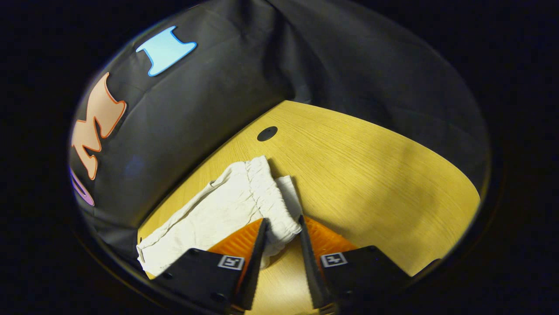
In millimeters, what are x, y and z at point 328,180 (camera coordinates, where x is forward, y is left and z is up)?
(179, -65, -30)

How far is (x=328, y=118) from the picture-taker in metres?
0.27

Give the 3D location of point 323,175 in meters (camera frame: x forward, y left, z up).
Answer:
(0.189, -0.061, -0.023)

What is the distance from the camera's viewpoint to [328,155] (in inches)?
8.20

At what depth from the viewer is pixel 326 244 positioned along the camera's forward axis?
8.1 cm

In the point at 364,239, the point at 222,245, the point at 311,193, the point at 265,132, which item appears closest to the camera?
the point at 222,245

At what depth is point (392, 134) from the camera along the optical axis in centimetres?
16.7

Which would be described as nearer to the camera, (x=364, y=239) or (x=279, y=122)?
(x=364, y=239)

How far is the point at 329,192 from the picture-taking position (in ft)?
0.55

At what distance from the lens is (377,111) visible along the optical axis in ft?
1.30

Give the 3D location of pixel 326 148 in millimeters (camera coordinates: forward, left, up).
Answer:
(220, -75, 22)

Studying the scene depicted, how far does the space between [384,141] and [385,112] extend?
0.34 metres

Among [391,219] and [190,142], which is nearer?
[391,219]

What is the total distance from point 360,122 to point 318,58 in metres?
0.37

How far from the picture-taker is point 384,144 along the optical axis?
16.7 centimetres

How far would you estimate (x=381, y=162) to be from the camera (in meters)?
0.15

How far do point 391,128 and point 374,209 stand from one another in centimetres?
45.7

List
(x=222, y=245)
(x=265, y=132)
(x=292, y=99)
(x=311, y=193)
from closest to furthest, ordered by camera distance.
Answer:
(x=222, y=245) → (x=311, y=193) → (x=265, y=132) → (x=292, y=99)

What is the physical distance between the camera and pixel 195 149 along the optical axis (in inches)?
15.71

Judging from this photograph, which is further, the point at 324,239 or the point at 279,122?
the point at 279,122

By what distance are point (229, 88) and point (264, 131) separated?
188 millimetres

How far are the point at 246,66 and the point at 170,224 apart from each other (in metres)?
0.55

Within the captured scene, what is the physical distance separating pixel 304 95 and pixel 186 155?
48.0 centimetres
